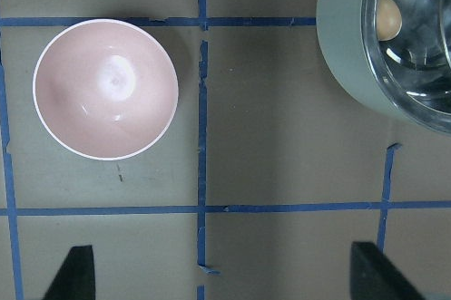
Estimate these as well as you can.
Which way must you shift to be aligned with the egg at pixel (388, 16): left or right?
right
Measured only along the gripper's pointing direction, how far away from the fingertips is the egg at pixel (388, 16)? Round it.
0.28 m
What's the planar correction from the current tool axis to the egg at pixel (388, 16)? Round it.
0.19 m right, 0.12 m up
